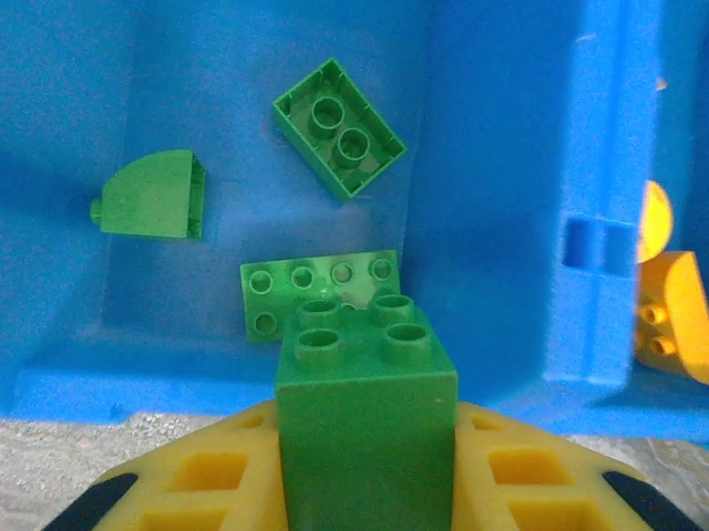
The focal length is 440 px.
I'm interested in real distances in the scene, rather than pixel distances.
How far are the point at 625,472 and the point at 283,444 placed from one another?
0.173 feet

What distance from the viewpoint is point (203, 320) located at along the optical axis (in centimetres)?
18.5

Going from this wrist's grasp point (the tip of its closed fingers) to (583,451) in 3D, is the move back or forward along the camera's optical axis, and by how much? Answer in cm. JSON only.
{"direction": "back", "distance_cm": 2.5}

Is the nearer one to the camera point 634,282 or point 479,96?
point 634,282

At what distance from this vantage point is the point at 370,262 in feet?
0.586

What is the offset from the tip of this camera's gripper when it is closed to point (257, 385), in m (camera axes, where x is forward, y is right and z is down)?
(0.048, -0.035, 0.004)

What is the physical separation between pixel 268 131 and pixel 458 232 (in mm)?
97

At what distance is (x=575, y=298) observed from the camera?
98mm

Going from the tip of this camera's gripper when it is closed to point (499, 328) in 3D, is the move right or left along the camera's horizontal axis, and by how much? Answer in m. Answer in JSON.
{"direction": "right", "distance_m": 0.037}

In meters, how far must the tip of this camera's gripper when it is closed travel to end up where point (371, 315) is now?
0.024

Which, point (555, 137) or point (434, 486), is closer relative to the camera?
point (434, 486)

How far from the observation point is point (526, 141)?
116 millimetres

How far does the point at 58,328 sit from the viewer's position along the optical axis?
0.143 m

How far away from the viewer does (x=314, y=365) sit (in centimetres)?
7.6

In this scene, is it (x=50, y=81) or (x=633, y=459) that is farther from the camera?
(x=633, y=459)

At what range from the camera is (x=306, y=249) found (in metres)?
0.193

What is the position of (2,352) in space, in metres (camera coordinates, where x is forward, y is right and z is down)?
(0.116, -0.096, 0.023)

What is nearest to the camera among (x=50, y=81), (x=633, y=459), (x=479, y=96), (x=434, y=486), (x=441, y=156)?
(x=434, y=486)

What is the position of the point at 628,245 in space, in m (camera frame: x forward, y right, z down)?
(0.099, 0.062, -0.005)

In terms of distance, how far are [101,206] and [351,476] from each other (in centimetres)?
13.0

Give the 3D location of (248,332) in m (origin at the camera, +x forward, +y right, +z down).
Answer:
(0.172, -0.044, 0.026)

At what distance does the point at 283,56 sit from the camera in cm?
19.2

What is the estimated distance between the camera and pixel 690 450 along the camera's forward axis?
237 millimetres

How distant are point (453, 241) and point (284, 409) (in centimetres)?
9.7

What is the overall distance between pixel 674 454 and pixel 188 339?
0.260 m

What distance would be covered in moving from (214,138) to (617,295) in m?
0.162

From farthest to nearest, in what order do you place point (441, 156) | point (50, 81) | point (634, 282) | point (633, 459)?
point (633, 459)
point (441, 156)
point (50, 81)
point (634, 282)
